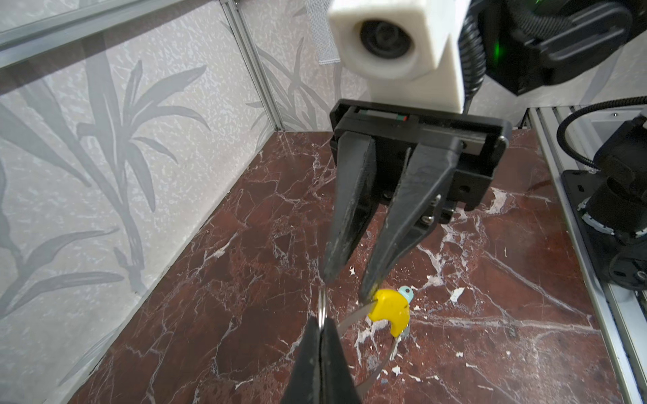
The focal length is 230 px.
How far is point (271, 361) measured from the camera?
0.335 meters

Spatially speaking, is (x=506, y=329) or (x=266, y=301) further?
(x=266, y=301)

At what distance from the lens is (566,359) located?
26.3 centimetres

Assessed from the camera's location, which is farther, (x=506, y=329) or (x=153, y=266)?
(x=153, y=266)

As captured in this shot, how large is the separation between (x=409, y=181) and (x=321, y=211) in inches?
15.31

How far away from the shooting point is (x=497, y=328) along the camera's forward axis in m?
0.296

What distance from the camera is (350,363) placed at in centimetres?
31.0

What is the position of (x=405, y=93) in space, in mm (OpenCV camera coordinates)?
(45, -55, 123)

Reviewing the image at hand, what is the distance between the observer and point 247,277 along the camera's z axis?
438 millimetres

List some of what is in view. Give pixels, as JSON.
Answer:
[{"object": "keyring", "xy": [387, 310]}]

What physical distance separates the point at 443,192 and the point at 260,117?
75.1cm

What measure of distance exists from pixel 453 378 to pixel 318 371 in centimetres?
30.6

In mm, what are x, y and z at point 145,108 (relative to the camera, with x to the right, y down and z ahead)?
(-367, -181, 470)

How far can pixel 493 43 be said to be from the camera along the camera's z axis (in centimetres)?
16.4

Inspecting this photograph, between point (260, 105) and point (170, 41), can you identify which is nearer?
point (170, 41)

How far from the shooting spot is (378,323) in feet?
1.092

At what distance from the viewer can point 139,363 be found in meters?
0.381

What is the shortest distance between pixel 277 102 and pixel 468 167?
0.765 meters
